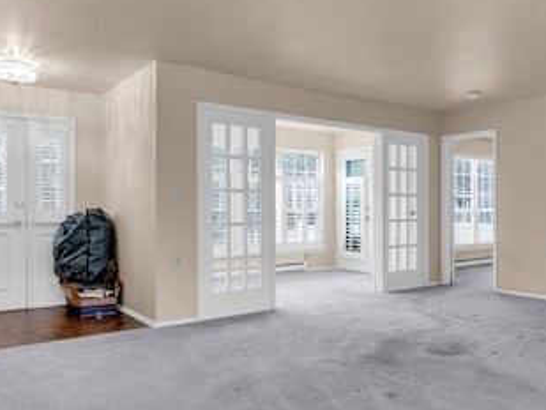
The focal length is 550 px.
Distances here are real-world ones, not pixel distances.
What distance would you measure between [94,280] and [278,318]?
205 cm

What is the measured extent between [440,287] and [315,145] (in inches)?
137

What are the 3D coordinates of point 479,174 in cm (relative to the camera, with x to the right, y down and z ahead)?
(389, -59, 971)

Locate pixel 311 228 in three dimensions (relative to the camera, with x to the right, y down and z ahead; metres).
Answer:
(0.71, 0.41, 9.44)

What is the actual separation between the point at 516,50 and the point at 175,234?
3.50 metres

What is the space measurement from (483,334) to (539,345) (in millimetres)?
523

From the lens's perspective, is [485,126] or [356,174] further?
[356,174]

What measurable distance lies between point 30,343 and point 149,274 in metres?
1.06

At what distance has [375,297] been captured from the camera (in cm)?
647

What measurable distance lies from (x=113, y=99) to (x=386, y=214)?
343 cm

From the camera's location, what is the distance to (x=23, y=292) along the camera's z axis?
664 cm

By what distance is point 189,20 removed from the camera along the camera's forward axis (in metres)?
4.10

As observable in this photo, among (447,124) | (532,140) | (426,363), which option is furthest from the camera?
(447,124)

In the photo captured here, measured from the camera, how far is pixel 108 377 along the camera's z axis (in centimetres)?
387

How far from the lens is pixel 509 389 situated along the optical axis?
10.1ft

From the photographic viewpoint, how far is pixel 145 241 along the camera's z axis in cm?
556

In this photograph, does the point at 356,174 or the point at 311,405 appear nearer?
the point at 311,405

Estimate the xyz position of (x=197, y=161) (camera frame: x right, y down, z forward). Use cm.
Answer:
(-68, -42, 555)

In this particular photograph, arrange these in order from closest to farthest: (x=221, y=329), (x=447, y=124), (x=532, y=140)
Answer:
1. (x=221, y=329)
2. (x=532, y=140)
3. (x=447, y=124)

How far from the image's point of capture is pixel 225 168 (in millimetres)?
5730

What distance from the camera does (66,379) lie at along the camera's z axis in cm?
389

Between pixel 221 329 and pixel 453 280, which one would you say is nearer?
pixel 221 329

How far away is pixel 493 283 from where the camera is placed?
22.5 feet
